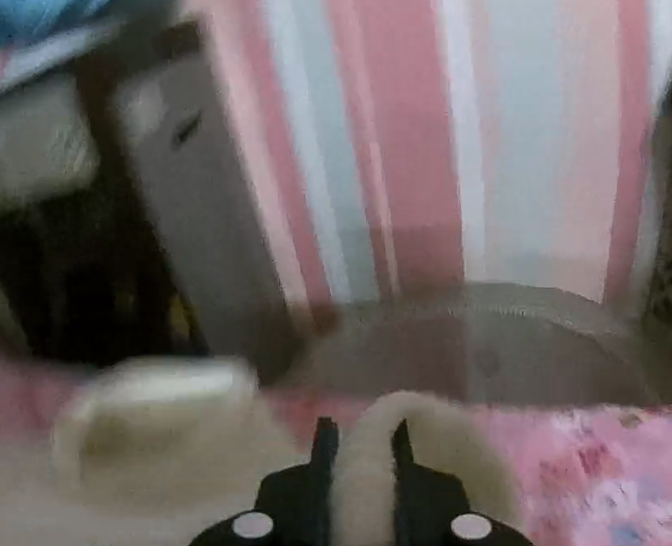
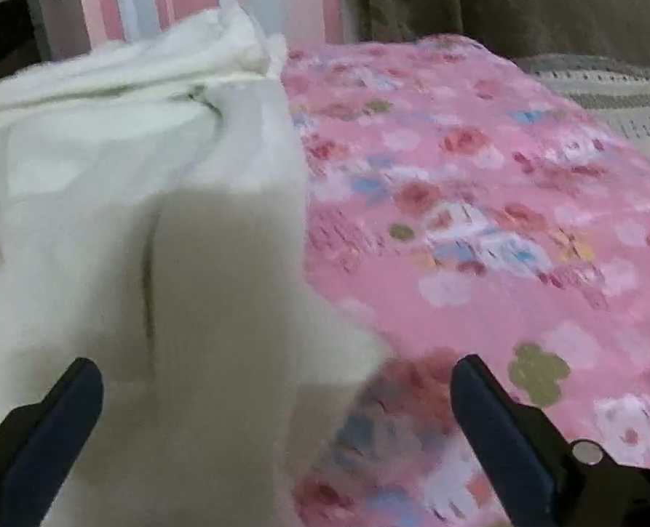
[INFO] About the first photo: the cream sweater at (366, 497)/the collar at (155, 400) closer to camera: cream sweater
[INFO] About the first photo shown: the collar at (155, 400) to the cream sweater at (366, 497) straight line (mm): 307
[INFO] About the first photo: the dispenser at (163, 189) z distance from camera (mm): 554
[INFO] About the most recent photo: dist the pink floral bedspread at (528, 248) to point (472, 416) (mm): 146
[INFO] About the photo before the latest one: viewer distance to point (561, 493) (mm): 268
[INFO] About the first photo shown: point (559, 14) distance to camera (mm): 536
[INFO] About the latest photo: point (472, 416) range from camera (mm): 101
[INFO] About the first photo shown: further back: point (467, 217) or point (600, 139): point (467, 217)
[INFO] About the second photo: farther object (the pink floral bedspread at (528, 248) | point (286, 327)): pink floral bedspread at (528, 248)
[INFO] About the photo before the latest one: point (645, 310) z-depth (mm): 741
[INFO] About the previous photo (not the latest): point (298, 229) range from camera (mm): 829
